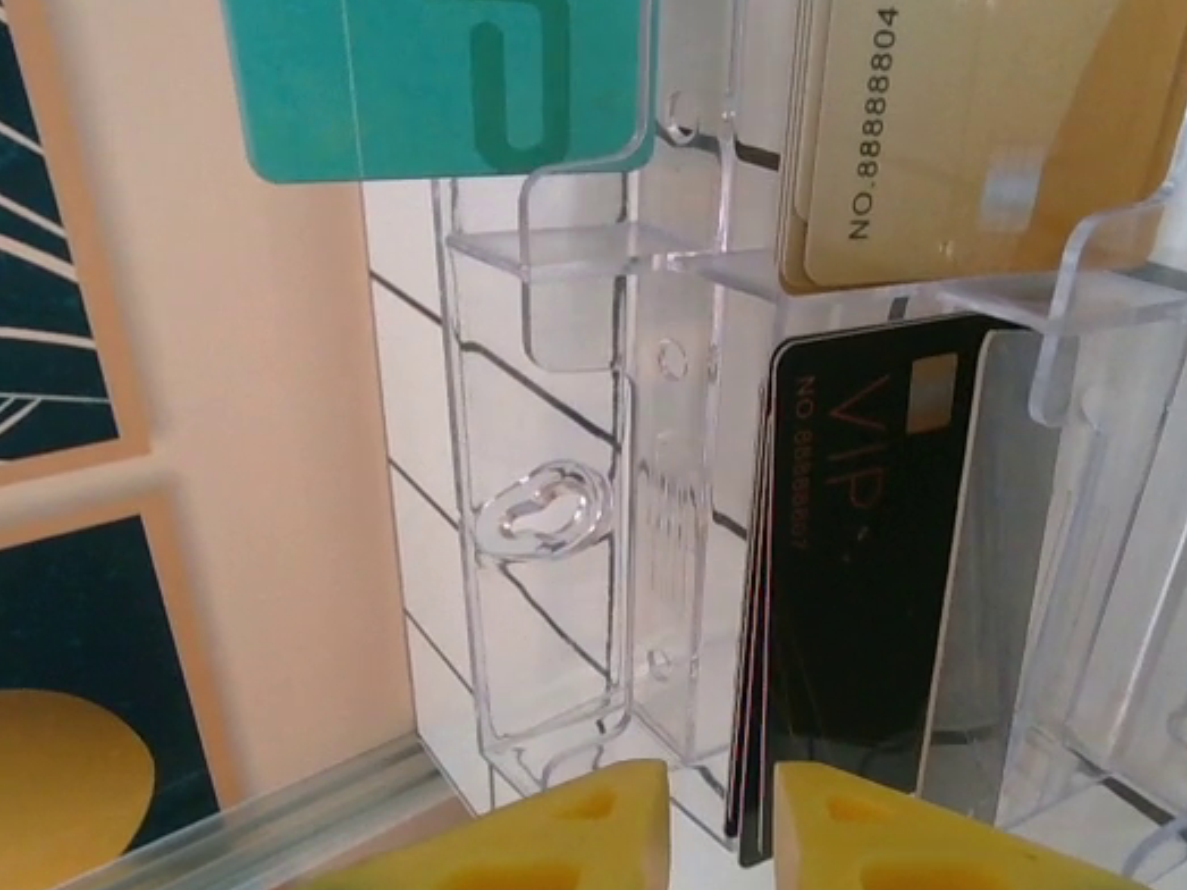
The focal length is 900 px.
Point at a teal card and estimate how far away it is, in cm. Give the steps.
Pixel: (402, 51)
Edge pixels: (232, 53), (647, 53)
Size in pixels = 647 - 232 = 415 px
Real size: about 5.2 cm
Depth = focal length * real size / size in pixels = 900 * 5.2 / 415 = 11.3 cm
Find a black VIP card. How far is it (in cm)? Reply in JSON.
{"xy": [872, 407], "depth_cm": 12.1}
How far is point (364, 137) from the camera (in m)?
0.114
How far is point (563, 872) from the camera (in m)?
0.071
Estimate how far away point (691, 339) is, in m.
0.247
